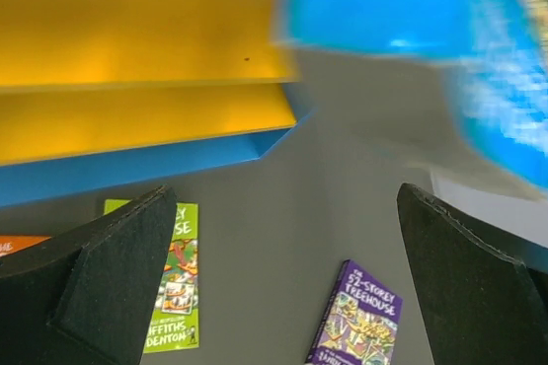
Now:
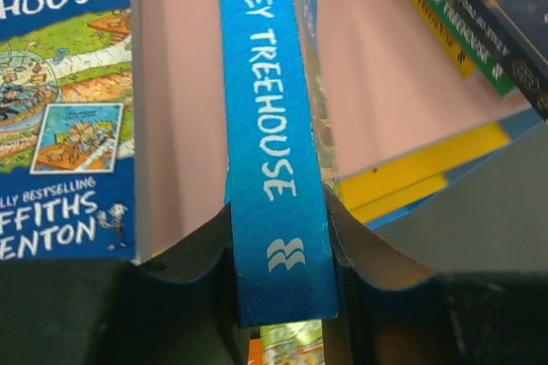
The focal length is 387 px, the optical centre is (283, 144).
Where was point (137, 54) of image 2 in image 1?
out of view
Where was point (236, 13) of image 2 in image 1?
out of view
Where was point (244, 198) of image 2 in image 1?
moved
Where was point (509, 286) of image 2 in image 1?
on the gripper
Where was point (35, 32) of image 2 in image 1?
out of view
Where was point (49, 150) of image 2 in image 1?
out of view
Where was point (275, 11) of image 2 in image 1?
out of view
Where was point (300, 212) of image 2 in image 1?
moved
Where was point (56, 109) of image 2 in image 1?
out of view
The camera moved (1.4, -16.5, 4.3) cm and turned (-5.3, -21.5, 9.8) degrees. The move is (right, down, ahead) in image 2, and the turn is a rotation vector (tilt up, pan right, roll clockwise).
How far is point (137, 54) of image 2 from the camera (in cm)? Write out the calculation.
In image 1: out of view, so can't triangulate
Depth by eye ≈ 22.7 cm
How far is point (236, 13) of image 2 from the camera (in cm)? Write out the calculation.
In image 1: out of view, so can't triangulate
Depth by eye ≈ 11.1 cm
